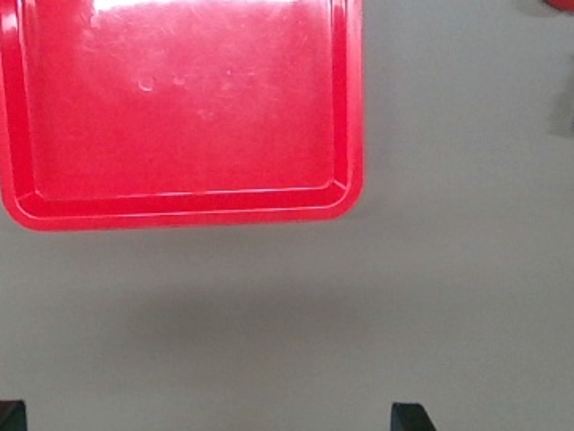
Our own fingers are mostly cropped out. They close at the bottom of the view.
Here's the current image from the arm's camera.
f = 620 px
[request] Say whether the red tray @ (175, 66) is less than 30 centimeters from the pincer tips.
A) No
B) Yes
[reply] A) No
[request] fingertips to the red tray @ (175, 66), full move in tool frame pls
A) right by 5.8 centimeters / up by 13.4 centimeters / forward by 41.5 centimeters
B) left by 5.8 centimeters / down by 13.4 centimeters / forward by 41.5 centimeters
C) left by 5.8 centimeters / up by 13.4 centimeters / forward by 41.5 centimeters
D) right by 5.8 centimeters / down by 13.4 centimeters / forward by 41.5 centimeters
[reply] C) left by 5.8 centimeters / up by 13.4 centimeters / forward by 41.5 centimeters
